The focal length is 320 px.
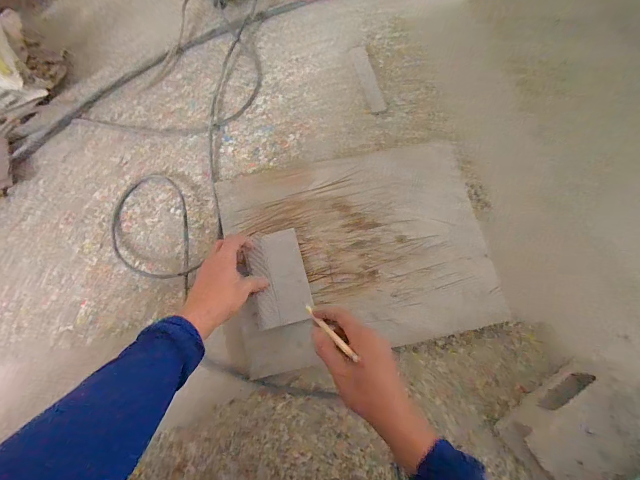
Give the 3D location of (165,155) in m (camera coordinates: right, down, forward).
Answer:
(-0.288, -0.158, 0.591)

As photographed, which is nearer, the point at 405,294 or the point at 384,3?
the point at 405,294

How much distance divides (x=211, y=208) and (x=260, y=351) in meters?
0.26

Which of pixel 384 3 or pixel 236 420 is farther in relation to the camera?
pixel 384 3

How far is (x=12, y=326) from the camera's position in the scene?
1.707 feet

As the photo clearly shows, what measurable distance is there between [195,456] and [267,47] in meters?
0.74

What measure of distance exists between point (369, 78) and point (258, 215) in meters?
0.35

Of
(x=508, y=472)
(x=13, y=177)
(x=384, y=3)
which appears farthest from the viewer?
(x=384, y=3)

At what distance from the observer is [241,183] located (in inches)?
21.82

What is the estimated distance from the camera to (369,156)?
58.2cm

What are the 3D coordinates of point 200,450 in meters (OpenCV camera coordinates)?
(-0.180, 0.319, 0.479)

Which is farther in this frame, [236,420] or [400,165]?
[400,165]

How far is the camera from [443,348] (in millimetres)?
517

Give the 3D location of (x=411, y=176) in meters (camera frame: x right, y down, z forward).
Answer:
(0.162, -0.112, 0.559)

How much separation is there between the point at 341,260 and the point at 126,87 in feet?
1.80

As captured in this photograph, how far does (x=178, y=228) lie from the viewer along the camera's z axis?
557mm

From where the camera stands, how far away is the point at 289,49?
64.4cm

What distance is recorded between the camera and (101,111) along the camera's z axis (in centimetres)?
61.2

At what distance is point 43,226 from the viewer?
1.851ft

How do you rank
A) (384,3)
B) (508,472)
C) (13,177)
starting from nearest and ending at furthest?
(508,472), (13,177), (384,3)

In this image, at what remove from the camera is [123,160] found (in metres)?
0.59

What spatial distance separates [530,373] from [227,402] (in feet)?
1.57

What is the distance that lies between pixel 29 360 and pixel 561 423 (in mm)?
790
